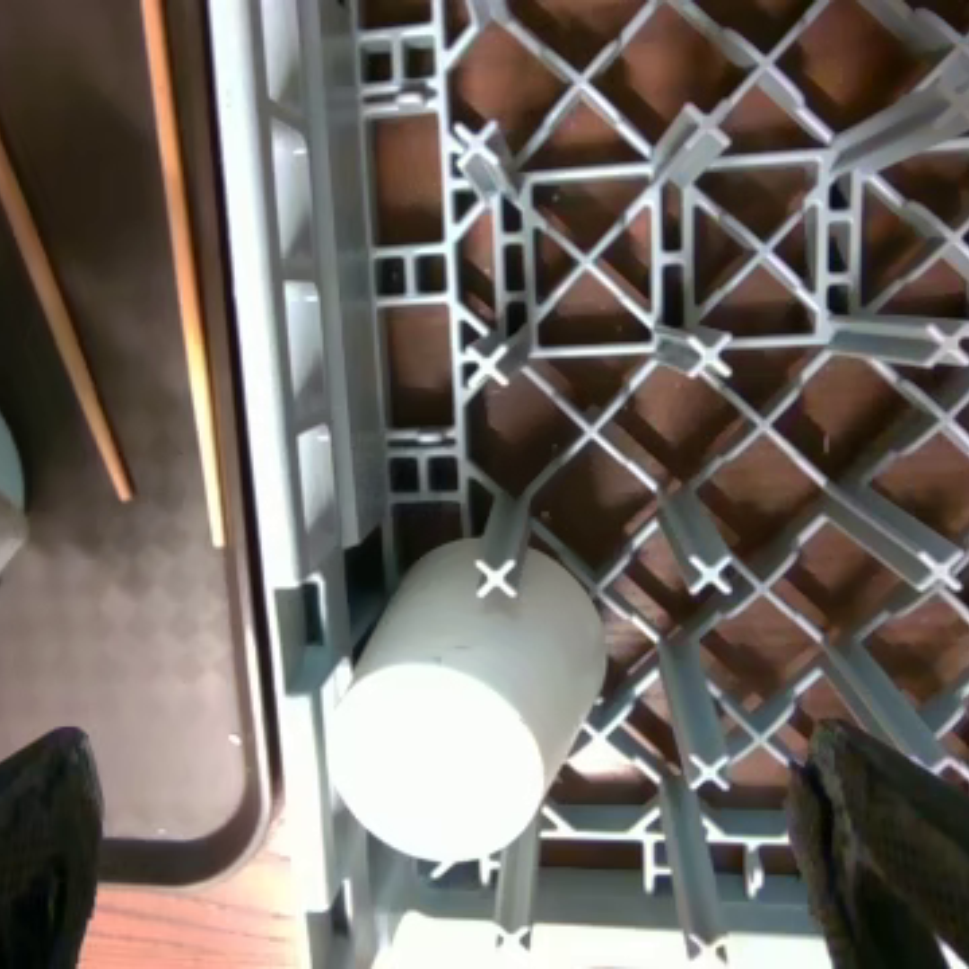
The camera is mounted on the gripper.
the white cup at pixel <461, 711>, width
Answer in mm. 63 millimetres
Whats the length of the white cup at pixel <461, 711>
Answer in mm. 96 millimetres
